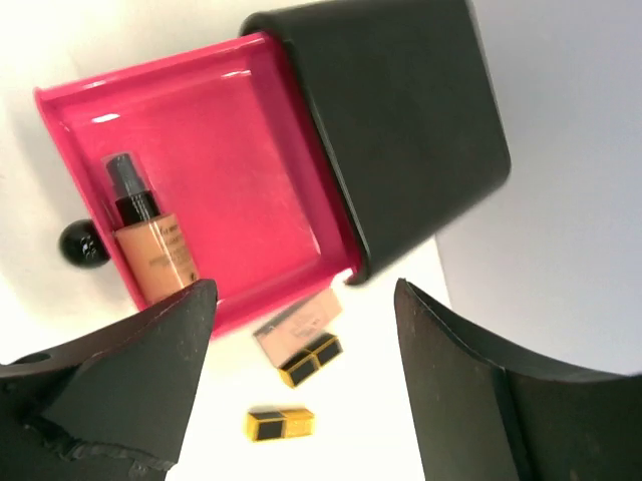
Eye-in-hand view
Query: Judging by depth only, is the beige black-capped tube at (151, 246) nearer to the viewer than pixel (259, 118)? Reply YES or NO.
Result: YES
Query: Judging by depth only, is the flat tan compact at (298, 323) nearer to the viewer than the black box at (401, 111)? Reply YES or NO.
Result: NO
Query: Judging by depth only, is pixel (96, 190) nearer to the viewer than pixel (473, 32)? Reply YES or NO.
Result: YES
